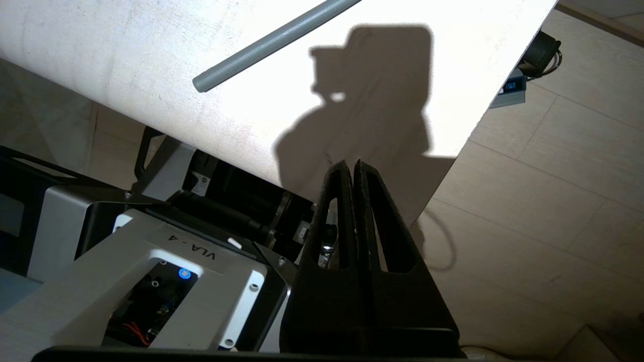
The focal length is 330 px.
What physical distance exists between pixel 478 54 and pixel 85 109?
122.0 centimetres

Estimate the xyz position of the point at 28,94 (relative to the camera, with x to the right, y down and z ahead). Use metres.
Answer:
(-0.958, -0.282, 1.044)

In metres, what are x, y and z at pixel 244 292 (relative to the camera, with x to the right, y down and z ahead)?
(-0.102, 0.142, 0.414)

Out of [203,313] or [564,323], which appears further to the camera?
[564,323]

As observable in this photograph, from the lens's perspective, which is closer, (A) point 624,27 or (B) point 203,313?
(B) point 203,313

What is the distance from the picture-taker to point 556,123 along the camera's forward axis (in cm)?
89.9

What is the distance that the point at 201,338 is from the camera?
11.30 inches

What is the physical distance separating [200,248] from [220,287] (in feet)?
0.224

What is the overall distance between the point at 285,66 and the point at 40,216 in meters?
0.398

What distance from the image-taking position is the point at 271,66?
0.625ft

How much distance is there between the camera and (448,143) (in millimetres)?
197

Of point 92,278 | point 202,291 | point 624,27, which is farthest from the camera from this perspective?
point 624,27

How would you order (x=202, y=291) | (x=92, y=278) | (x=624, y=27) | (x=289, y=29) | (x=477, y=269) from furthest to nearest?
(x=477, y=269)
(x=624, y=27)
(x=202, y=291)
(x=92, y=278)
(x=289, y=29)

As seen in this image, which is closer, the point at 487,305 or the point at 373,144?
the point at 373,144

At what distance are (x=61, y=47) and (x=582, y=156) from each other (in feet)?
3.774

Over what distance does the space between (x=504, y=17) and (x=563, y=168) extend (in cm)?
97.3

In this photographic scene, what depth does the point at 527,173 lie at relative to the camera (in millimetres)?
954

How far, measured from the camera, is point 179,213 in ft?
1.449

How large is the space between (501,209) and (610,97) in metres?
0.401

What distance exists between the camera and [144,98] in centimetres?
20.5

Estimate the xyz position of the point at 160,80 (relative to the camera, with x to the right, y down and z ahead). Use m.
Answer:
(-0.102, -0.063, 0.200)

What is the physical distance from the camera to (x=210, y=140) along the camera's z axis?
0.695ft

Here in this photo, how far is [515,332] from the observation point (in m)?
1.139
